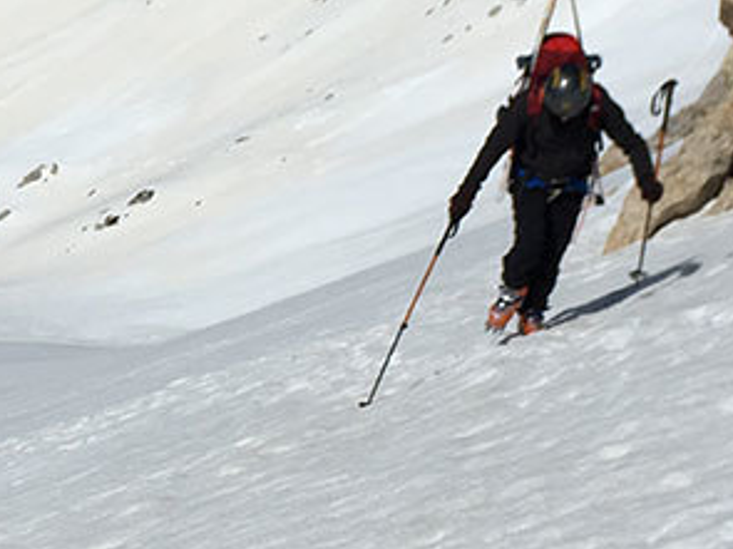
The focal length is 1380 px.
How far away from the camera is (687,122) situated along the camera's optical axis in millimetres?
16852

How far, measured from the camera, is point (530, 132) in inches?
334

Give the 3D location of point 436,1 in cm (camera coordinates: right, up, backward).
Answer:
(167, 681, -3503)

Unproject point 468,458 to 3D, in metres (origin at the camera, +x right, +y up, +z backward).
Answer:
(0.44, -0.82, -6.24)

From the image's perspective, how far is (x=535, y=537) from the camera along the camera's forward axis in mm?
4723

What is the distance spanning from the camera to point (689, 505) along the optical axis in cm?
449

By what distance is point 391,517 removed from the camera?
18.5ft

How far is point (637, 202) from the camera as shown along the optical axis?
12.7 m

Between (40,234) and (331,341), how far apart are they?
24.2 metres

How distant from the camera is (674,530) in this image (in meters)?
4.32

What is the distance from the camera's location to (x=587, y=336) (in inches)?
321

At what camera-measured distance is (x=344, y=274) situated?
22264mm

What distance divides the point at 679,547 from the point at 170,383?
361 inches

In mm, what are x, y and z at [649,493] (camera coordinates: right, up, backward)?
(932, -730, -4767)
